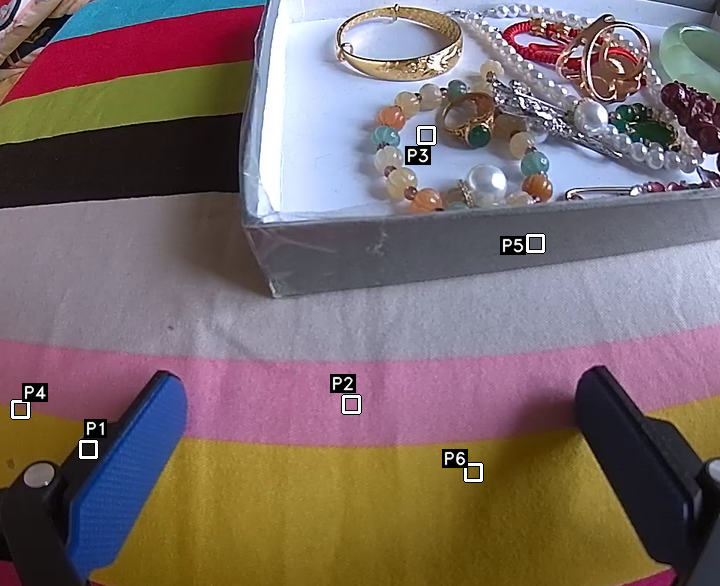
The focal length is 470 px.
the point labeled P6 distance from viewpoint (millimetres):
106
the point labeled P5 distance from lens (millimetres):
123
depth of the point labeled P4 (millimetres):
116
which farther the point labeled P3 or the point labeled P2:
point labeled P3
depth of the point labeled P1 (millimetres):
79
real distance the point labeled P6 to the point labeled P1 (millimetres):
87
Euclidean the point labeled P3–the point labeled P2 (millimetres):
101
